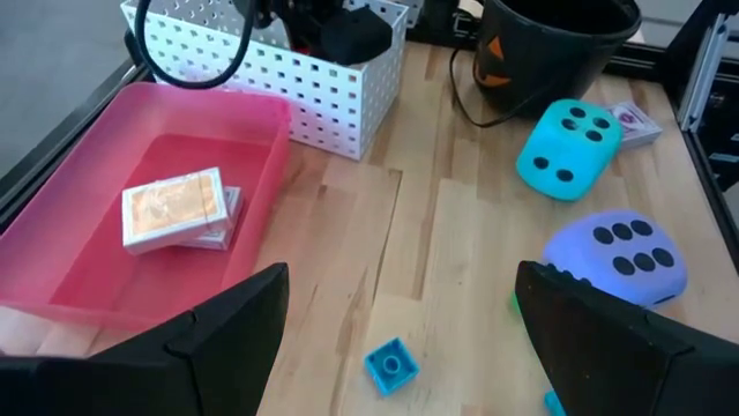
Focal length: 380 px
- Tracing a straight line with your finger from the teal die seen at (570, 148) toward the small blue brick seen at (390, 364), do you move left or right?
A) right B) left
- B
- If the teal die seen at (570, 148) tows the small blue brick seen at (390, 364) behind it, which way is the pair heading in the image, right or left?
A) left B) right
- B
